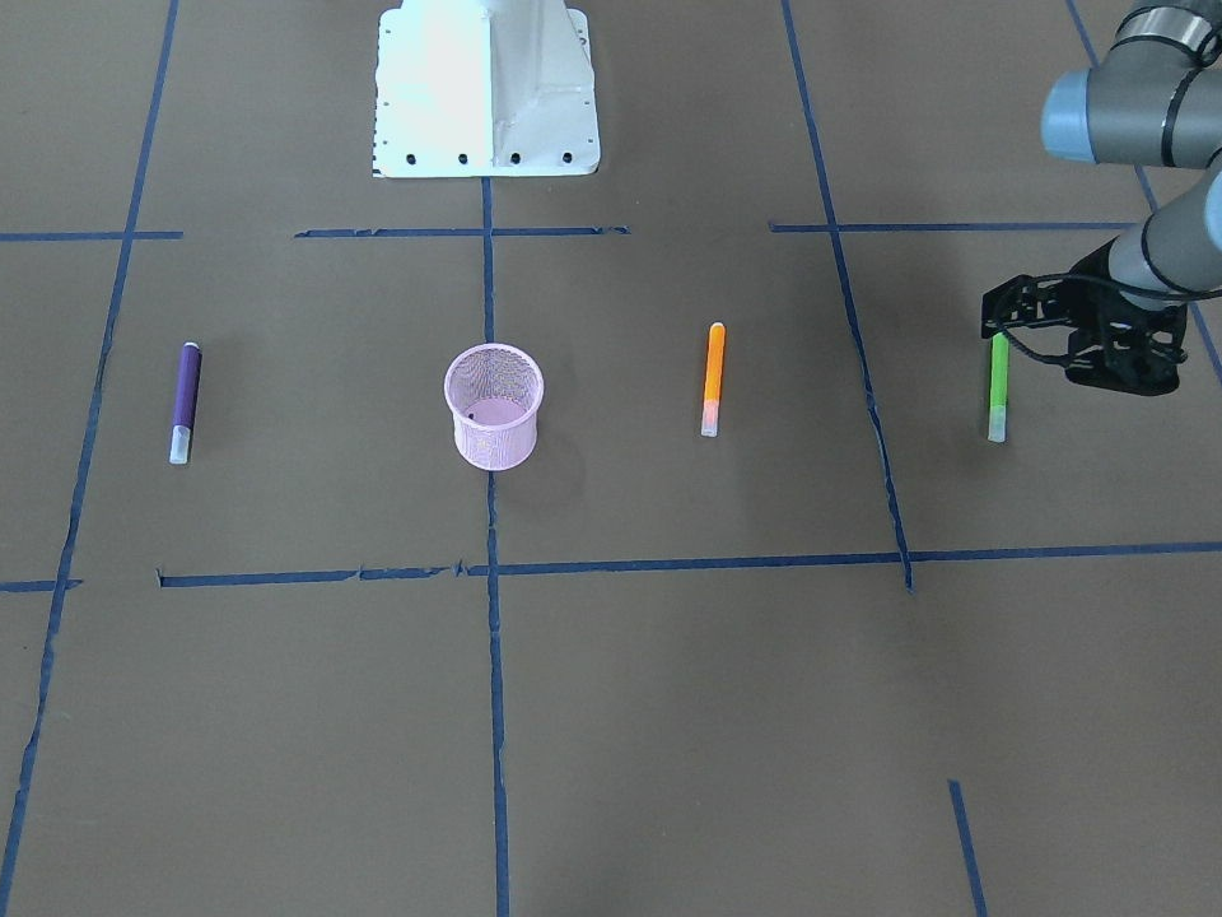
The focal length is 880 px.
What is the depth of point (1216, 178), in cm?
62.1
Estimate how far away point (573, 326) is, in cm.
95.3
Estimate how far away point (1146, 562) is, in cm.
86.9
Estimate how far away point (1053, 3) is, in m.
1.196
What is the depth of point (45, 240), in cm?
96.6
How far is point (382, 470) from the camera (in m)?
0.875
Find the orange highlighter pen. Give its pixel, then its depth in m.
(714, 380), 0.921 m
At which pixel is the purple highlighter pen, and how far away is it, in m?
(190, 366), 0.900 m
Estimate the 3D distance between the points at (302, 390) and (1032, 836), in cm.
79.2
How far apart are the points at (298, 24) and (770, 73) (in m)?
0.605
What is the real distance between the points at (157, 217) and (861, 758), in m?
0.915
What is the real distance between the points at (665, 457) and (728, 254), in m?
0.273
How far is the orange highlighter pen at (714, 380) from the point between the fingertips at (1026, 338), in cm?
31.8
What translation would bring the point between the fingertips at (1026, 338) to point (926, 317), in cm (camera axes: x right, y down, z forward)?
-7.1, -3.3, 7.5
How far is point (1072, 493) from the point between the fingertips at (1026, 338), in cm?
16.4
